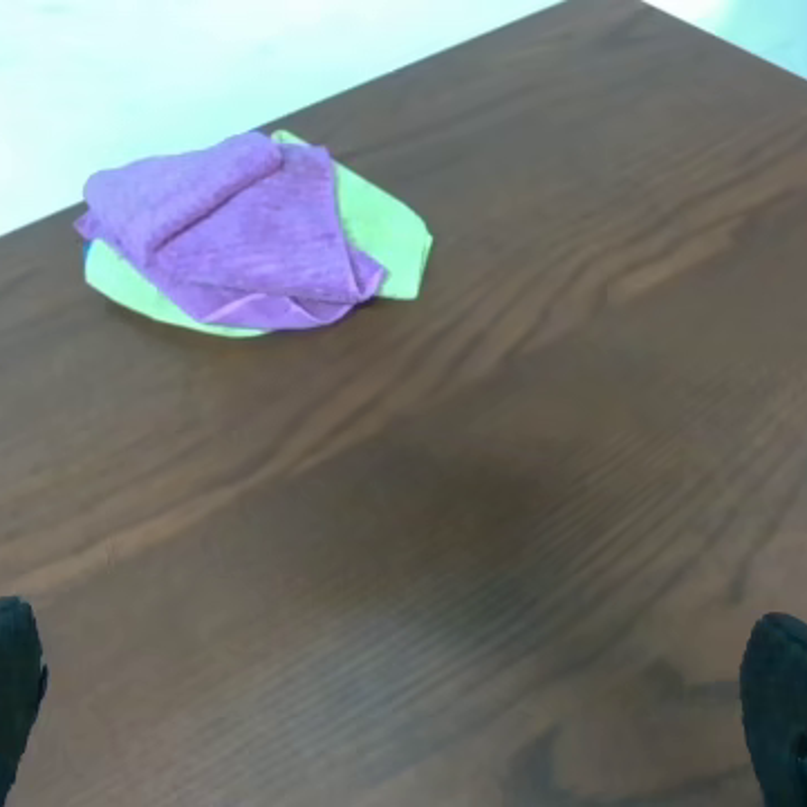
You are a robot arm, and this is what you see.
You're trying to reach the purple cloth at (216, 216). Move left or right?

left

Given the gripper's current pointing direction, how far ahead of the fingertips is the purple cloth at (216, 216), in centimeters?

38.6cm

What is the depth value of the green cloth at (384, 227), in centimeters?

48.5cm

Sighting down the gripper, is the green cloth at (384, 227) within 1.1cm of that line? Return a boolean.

false

